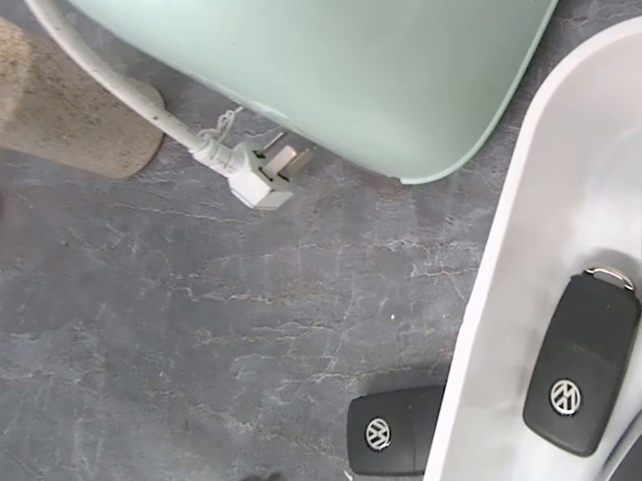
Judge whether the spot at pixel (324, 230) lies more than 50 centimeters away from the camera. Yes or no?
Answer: No.
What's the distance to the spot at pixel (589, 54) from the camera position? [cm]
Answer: 17.2 centimeters.
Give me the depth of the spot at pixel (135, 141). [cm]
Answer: 39.4 centimeters.
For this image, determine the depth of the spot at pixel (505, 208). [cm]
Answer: 18.3 centimeters.
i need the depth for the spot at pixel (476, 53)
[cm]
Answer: 20.9 centimeters.
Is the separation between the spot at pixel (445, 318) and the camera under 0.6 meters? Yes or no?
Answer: Yes.
